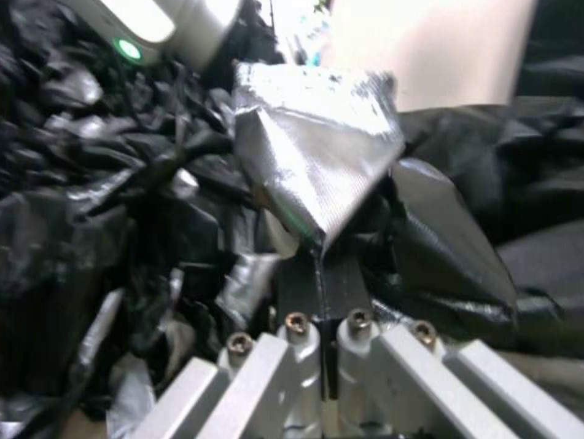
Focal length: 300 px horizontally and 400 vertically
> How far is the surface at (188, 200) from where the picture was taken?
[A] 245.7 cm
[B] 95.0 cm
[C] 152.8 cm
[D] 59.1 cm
D
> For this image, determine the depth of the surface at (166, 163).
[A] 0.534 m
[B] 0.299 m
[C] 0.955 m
A
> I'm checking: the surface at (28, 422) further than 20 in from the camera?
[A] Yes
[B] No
B
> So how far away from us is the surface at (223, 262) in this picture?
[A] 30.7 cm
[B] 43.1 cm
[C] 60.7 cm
C
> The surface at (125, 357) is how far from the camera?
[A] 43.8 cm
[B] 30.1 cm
A
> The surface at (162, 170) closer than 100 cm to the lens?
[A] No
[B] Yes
B
